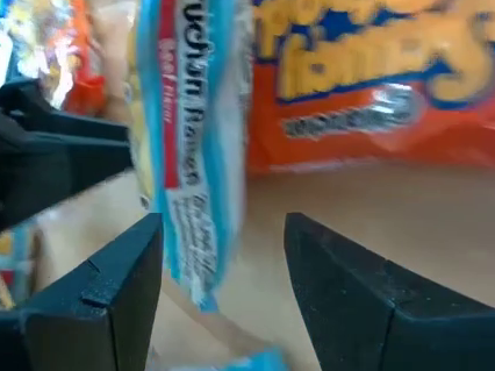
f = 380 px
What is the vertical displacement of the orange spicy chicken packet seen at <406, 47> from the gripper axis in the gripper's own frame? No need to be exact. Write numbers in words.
up by five centimetres
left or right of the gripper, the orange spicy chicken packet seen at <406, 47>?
right
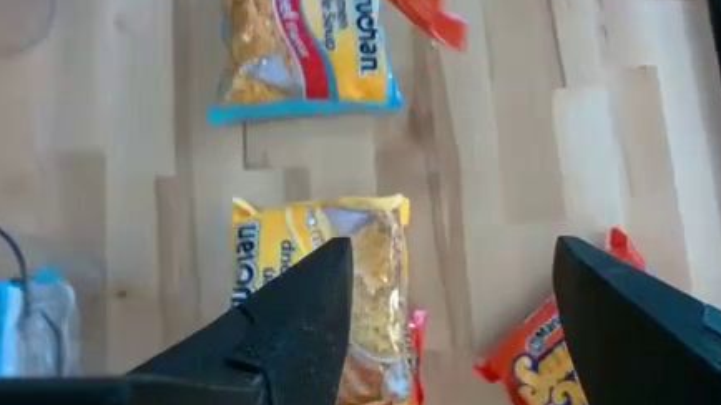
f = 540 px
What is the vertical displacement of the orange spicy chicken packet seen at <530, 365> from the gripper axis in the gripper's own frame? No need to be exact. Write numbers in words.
down by seventeen centimetres
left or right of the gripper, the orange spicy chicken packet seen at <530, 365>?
right
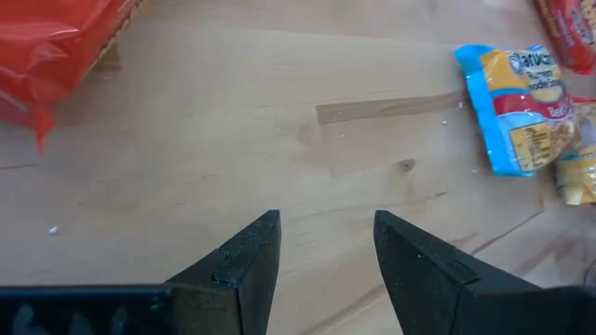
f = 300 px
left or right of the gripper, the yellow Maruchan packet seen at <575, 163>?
right
